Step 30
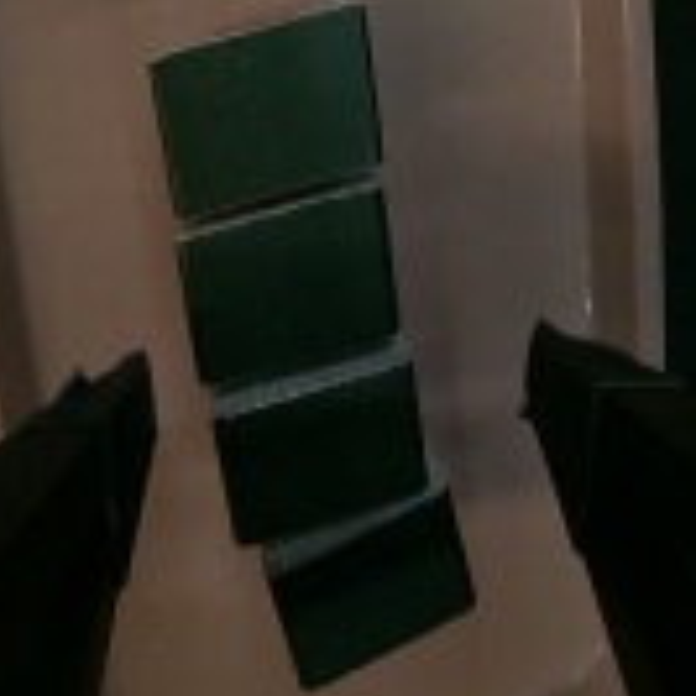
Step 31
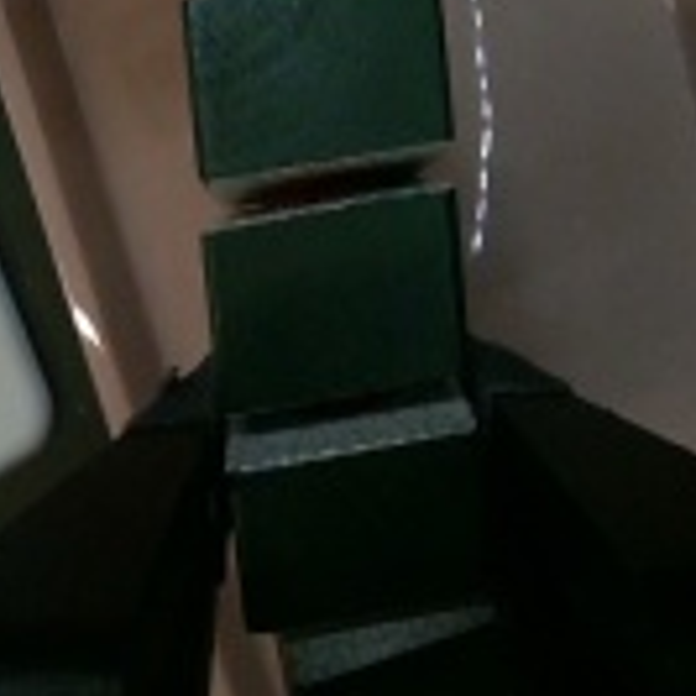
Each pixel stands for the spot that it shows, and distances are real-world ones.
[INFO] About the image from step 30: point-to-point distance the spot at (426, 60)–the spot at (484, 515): 8.6 cm.
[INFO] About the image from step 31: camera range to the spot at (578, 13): 18.4 cm.
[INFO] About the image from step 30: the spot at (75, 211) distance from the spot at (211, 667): 9.0 cm.
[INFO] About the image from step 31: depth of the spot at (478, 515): 10.8 cm.
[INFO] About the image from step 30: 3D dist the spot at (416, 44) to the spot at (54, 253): 8.8 cm.
